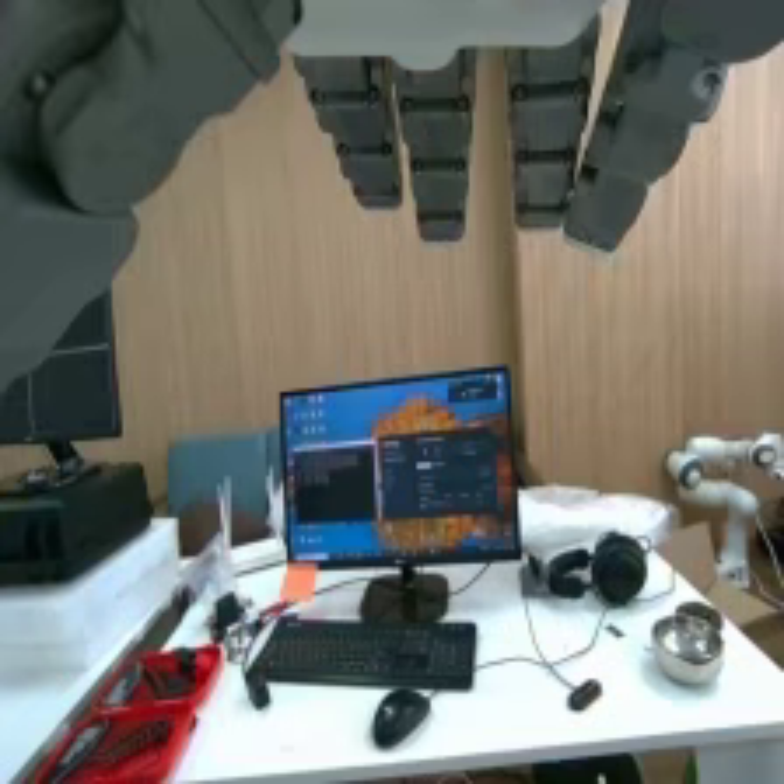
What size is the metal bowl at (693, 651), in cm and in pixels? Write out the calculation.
Physical size ≈ 10.5 cm
Endpoints: (656, 651), (722, 651)
Size in the image = 722 - 656 = 66 px
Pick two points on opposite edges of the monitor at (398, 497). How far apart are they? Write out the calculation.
Physical size ≈ 53.2 cm
Endpoints: (288, 505), (515, 489)
Size in the image = √((515 - 288)² + (505 - 489)²) = 228 px
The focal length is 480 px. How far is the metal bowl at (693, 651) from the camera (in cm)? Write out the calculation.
Distance = focal length × physical size / size in the image = 480 × 10.5 / 66 = 76.4 cm
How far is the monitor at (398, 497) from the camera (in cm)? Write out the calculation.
Distance = focal length × physical size / size in the image = 480 × 53.2 / 228 = 112.0 cm
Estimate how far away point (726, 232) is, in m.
2.599
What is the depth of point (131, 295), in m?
2.788
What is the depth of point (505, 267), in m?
2.774
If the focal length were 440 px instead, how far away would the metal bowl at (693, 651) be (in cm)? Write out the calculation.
Distance = focal length × physical size / size in the image = 440 × 10.5 / 66 = 70.0 cm
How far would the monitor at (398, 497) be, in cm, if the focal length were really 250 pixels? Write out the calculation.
Distance = focal length × physical size / size in the image = 250 × 53.2 / 228 = 58.3 cm
